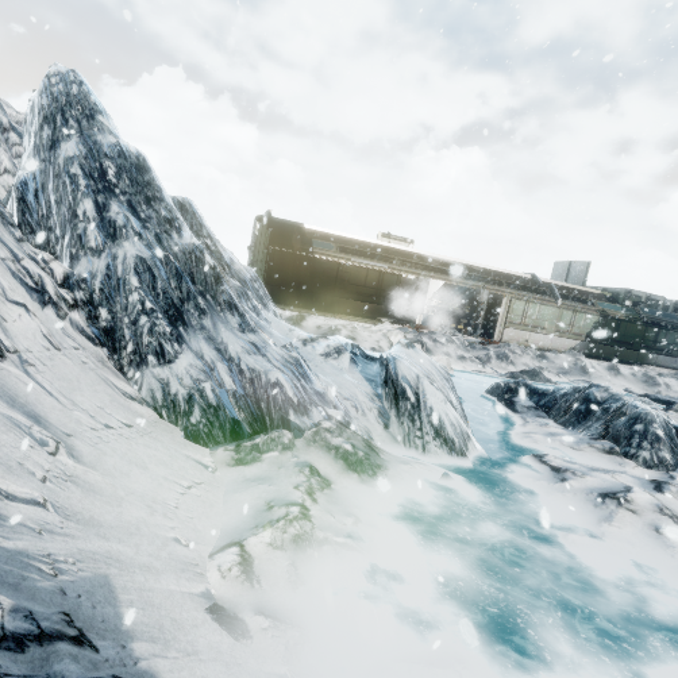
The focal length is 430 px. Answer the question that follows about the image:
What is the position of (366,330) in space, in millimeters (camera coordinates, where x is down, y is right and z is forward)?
(-336, 1190, 19154)

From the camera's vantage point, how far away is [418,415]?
7.16m

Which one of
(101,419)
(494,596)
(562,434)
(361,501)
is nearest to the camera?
(494,596)

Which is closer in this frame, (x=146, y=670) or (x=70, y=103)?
(x=146, y=670)

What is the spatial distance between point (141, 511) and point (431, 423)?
4753 millimetres

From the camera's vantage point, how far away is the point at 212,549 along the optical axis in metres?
3.50

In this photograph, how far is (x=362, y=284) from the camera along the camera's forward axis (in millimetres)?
22900

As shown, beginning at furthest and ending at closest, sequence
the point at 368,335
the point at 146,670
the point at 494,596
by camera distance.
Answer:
the point at 368,335
the point at 494,596
the point at 146,670

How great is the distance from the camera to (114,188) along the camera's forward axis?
23.4 ft

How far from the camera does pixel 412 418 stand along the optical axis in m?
7.18

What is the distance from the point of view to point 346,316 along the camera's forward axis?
72.9 feet

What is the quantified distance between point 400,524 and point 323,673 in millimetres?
2194

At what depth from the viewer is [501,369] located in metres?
20.1

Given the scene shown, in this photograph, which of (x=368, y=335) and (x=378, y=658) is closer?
(x=378, y=658)

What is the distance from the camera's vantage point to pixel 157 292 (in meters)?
6.36

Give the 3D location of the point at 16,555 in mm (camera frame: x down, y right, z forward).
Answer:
(1240, -1839, 2346)

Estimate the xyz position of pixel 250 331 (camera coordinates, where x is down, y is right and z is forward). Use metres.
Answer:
(-0.10, -1.45, 7.00)

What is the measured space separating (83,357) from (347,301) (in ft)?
59.5

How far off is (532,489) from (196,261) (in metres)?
6.31

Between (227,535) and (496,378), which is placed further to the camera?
(496,378)

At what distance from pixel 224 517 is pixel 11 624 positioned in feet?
7.30

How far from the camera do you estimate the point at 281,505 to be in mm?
4199

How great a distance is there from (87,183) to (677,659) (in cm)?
933
